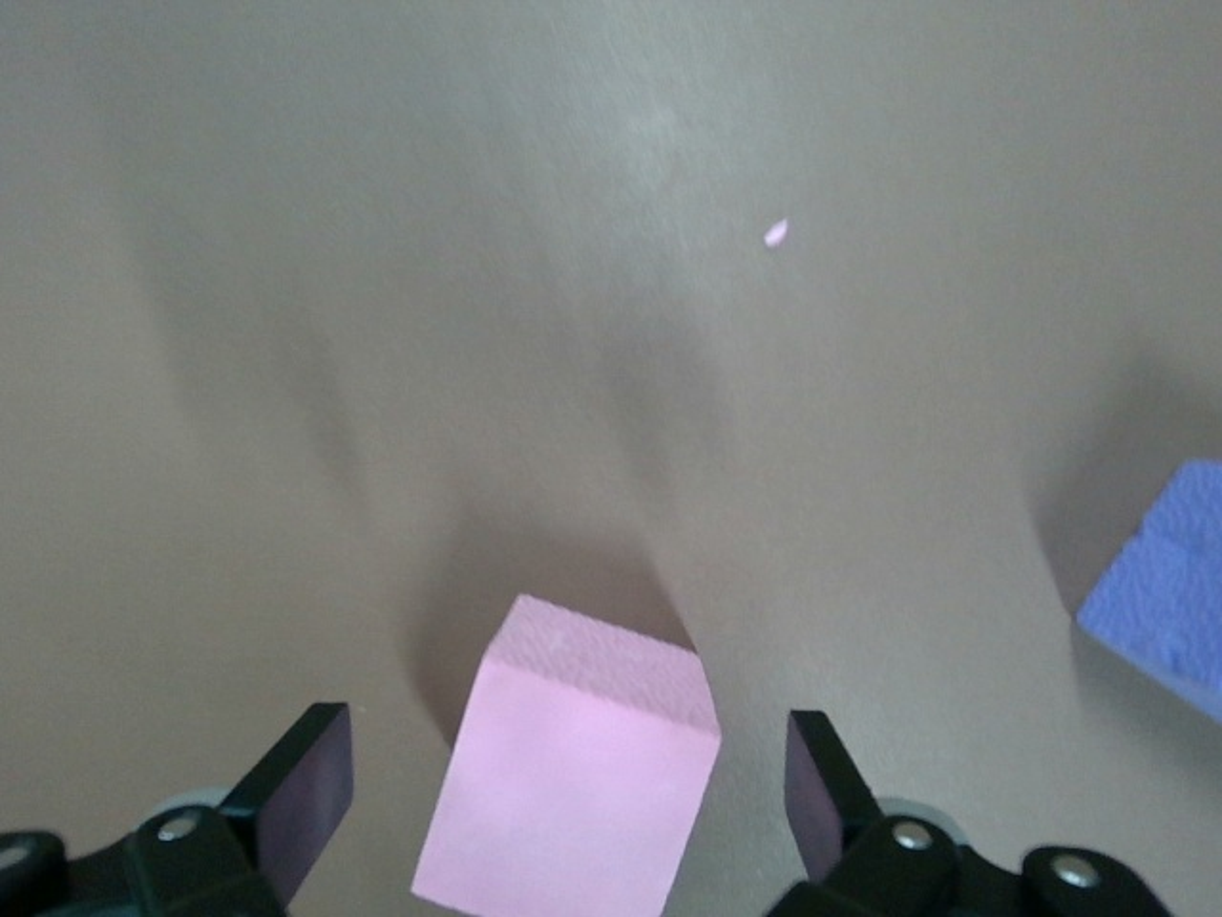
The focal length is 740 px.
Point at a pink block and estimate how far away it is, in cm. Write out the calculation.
Pixel: (587, 744)
Opposite edges: (457, 741), (694, 820)
Apparent span = √((694 − 457)² + (820 − 741)²) = 250 px
Physical span ≈ 5.9 cm
Depth = focal length × physical span / apparent span = 740 × 5.9 / 250 = 17.5 cm
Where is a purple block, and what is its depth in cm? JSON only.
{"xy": [1152, 610], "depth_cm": 20.0}
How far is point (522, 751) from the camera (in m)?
0.173
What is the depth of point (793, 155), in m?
0.217
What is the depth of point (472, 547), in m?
0.229
